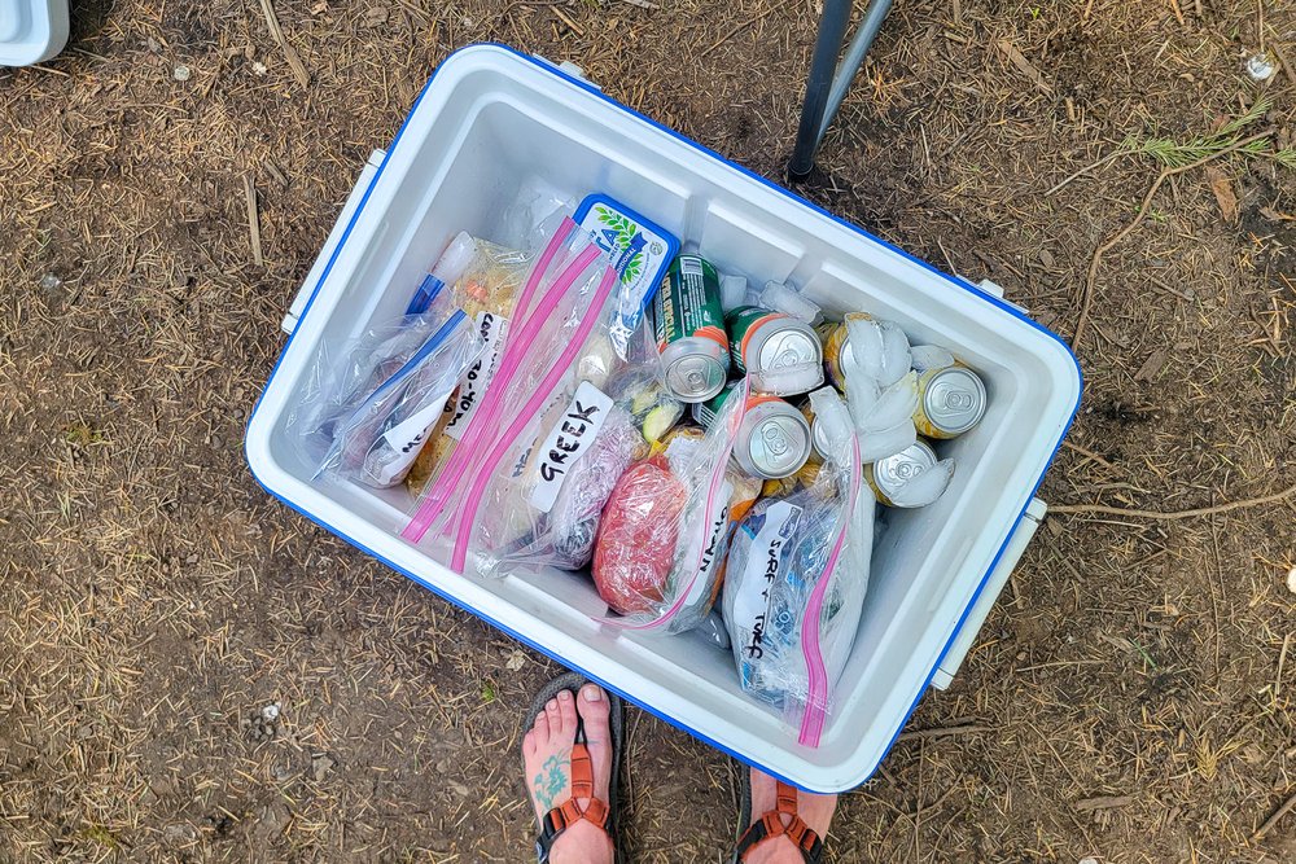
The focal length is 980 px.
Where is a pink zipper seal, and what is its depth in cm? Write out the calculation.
Position in the image: (489, 397)
Edges: (416, 542), (569, 218)
Size in the image = √((569 - 416)² + (542 - 218)²) = 358 px
Physical size ≈ 27.6 cm
Distance = focal length × physical size / size in the image = 980 × 27.6 / 358 = 75.6 cm
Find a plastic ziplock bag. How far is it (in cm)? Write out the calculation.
Position in the image: (802, 582)
Edges: (800, 740), (836, 395)
Size in the image = √((836 - 800)² + (740 - 395)²) = 347 px
Physical size ≈ 27.4 cm
Distance = focal length × physical size / size in the image = 980 × 27.4 / 347 = 77.4 cm
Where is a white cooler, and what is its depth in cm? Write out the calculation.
Position in the image: (752, 240)
Edges: (363, 175), (985, 609)
Size in the image = √((985 - 363)² + (609 - 175)²) = 758 px
Physical size ≈ 58.8 cm
Distance = focal length × physical size / size in the image = 980 × 58.8 / 758 = 76.0 cm
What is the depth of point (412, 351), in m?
0.808
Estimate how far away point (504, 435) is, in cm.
75.7
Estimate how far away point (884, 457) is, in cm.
78.9
